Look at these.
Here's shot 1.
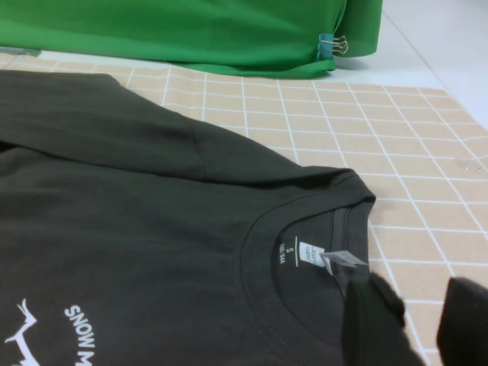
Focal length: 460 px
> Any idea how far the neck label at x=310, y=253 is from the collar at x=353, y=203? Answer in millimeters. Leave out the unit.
74
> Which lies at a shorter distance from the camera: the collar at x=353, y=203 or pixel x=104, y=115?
collar at x=353, y=203
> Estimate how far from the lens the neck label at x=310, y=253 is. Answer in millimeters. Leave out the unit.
343
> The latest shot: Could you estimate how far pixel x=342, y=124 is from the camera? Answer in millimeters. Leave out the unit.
519
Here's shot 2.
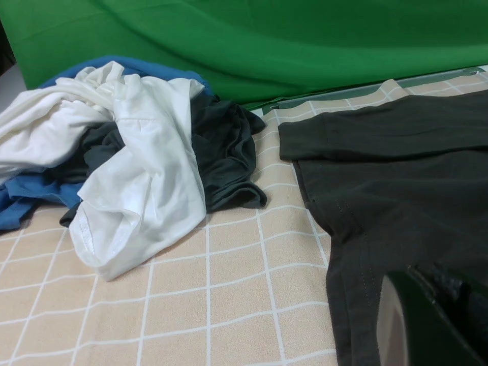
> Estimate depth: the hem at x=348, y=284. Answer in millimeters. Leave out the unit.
324
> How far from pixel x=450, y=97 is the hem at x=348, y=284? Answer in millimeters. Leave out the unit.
344
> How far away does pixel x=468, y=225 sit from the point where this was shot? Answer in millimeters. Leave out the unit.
351
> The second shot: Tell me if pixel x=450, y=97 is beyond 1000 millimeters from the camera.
no
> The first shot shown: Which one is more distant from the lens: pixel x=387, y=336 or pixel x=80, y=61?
pixel x=80, y=61
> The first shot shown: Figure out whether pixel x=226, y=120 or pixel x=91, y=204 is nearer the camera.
pixel x=91, y=204
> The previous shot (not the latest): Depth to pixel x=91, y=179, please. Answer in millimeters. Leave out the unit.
393
